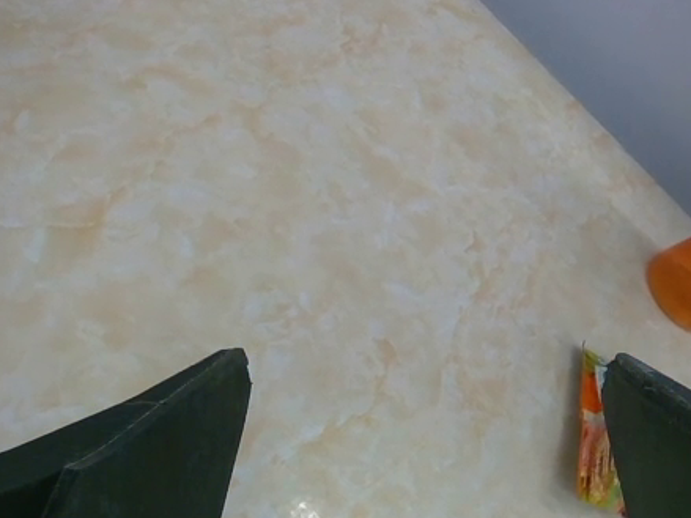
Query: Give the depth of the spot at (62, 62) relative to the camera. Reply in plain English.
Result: 46 centimetres.
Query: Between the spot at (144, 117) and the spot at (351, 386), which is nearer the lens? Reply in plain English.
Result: The spot at (351, 386) is nearer.
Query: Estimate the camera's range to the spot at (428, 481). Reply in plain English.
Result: The camera is 38 centimetres from the spot at (428, 481).
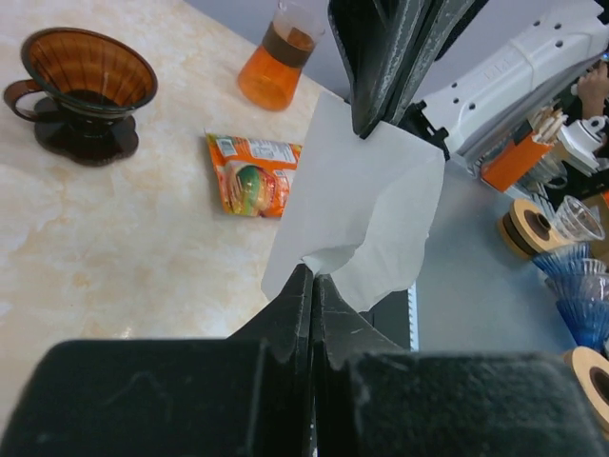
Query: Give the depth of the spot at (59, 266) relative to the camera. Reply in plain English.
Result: 30 centimetres.
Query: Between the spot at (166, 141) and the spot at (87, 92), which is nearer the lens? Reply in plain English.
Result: The spot at (87, 92) is nearer.
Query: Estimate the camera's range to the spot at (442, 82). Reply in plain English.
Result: The camera is 73 centimetres from the spot at (442, 82).
